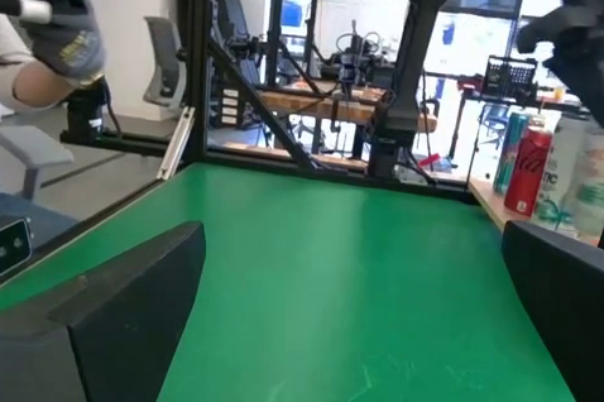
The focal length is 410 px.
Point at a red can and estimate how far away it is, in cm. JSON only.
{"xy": [536, 142], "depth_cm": 56.1}
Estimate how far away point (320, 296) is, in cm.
44.2
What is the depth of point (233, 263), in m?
0.490
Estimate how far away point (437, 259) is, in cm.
55.8
